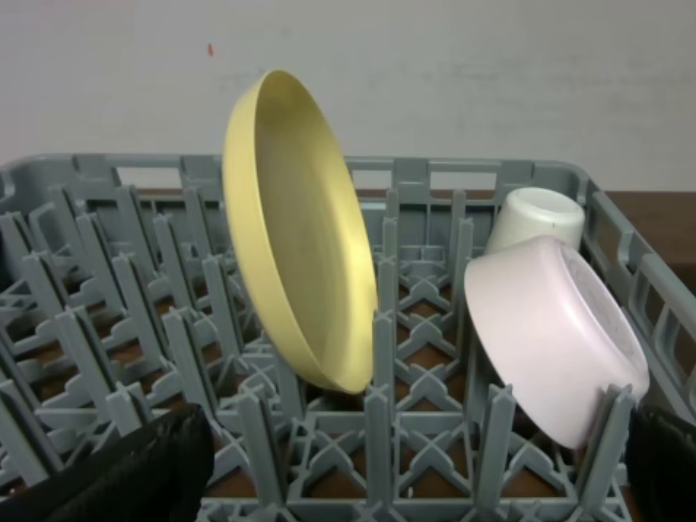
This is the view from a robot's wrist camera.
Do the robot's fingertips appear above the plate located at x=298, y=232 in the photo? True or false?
False.
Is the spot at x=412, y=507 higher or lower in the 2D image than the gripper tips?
Lower.
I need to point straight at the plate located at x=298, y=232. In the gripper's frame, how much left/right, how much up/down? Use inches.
2.9 left, then 1.6 down
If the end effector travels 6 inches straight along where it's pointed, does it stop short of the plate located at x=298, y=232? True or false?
True.
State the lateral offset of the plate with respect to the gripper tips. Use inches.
2.9 left
